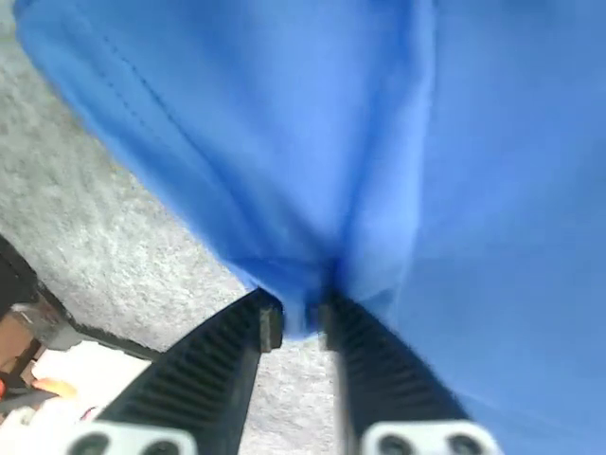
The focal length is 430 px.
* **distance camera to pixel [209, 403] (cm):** 8.6
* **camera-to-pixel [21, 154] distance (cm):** 14.8
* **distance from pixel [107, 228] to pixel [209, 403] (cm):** 10.5
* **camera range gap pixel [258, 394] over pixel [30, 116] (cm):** 10.3
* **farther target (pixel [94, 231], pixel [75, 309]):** pixel [75, 309]
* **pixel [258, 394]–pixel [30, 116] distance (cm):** 17.5
